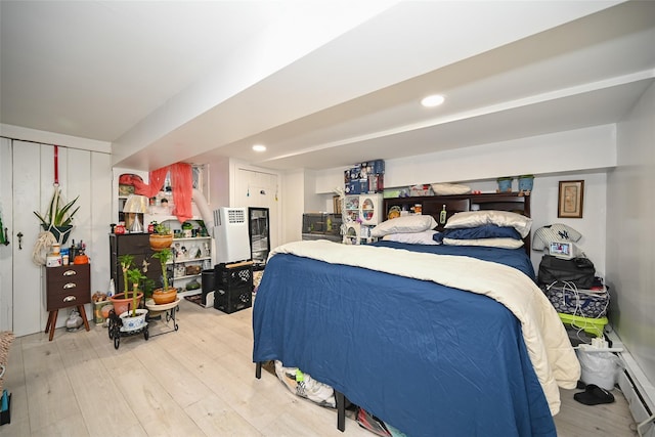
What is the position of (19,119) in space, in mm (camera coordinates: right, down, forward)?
(-3077, -993, 2547)

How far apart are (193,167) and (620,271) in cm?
538

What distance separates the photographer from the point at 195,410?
169 cm

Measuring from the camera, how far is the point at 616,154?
229cm

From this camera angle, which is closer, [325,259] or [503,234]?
[325,259]

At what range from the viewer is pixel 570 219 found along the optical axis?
9.00 feet

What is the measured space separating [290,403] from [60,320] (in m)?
3.16

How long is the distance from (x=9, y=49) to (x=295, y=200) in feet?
11.5

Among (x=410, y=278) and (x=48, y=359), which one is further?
(x=48, y=359)

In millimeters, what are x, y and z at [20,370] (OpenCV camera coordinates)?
(-2577, 1282, 2141)

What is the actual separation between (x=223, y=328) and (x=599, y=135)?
4.29 m

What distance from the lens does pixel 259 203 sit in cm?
440

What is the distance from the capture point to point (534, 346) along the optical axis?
964 mm

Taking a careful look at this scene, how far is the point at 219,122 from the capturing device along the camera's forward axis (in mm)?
1893

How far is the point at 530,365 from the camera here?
0.97m

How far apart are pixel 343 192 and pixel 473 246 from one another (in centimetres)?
211

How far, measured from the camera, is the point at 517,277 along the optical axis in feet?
4.05

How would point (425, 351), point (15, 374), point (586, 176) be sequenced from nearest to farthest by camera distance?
point (425, 351), point (15, 374), point (586, 176)

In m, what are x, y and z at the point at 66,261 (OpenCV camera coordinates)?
(-2.94, 0.48, 2.86)

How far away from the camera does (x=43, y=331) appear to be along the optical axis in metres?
2.91

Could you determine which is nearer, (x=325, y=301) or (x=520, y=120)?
(x=325, y=301)

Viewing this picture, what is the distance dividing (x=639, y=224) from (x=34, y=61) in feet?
13.7

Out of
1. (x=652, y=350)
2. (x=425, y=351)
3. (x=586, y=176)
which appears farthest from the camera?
(x=586, y=176)
